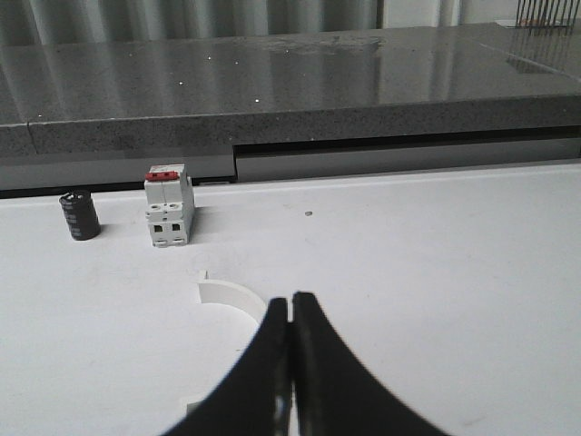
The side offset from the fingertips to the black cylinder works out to 22.0 centimeters to the left.
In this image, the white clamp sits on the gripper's left.
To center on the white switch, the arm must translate left.
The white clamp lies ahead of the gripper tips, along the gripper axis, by 22.9 centimeters.
